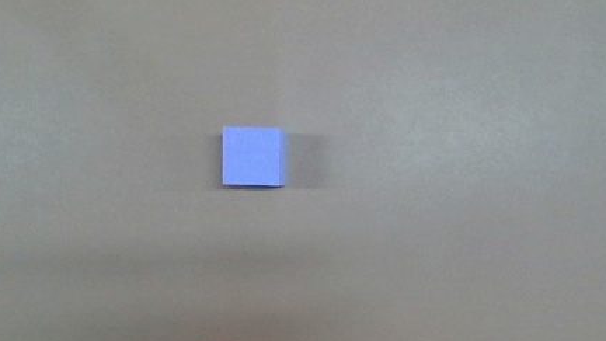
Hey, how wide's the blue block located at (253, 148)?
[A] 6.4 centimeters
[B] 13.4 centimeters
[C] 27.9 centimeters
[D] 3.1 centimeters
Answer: A
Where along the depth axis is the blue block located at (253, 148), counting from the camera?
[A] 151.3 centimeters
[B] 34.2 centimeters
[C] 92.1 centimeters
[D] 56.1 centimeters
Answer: D
